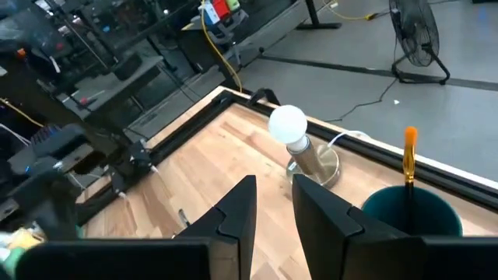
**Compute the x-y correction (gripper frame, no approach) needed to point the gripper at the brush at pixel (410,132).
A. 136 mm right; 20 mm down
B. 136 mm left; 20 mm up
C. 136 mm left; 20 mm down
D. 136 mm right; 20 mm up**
A. 136 mm right; 20 mm down

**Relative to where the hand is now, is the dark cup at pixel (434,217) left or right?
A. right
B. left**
A. right

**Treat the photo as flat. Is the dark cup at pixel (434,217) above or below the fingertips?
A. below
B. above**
A. below

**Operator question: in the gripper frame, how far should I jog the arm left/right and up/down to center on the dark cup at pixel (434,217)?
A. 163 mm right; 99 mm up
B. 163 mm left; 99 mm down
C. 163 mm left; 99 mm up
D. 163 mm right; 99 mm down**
D. 163 mm right; 99 mm down

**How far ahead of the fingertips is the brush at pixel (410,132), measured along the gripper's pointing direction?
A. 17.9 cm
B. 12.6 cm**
B. 12.6 cm

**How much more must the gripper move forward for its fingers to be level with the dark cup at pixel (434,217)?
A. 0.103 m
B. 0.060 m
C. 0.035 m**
A. 0.103 m

